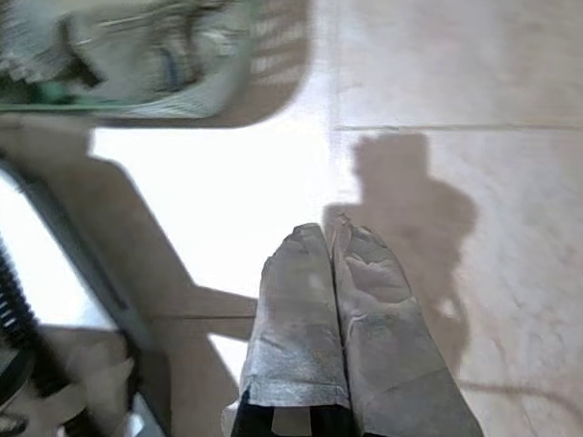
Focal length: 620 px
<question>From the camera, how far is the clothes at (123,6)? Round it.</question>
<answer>It's 52 cm away.</answer>
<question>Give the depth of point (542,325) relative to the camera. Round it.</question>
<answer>Roughly 66 cm from the viewpoint.</answer>
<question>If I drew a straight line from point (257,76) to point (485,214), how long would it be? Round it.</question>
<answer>Around 28 cm, point to point.</answer>
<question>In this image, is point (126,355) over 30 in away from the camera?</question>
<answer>no</answer>
